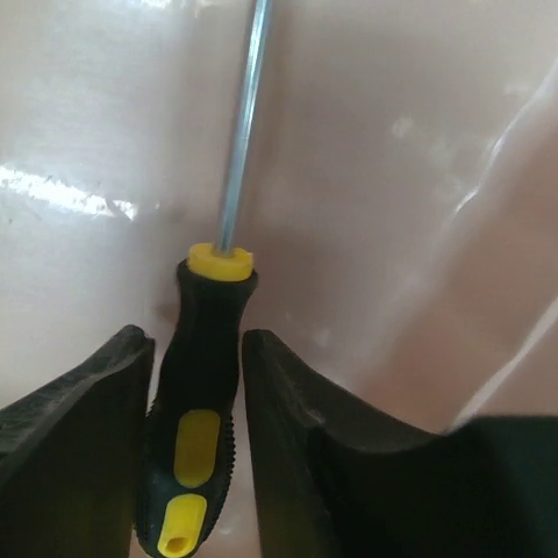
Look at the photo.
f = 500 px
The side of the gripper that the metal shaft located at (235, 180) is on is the right.
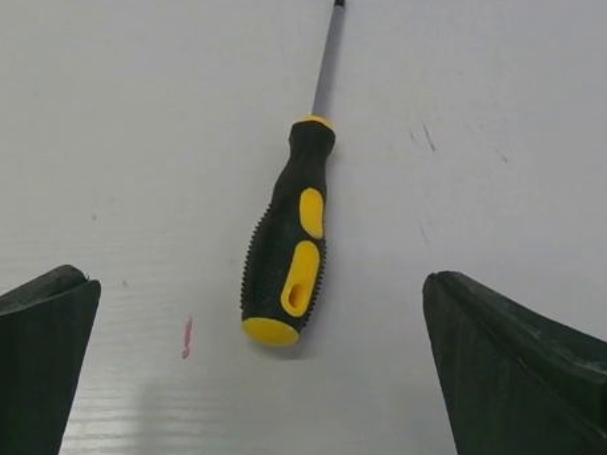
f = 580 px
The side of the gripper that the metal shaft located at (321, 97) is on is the right.
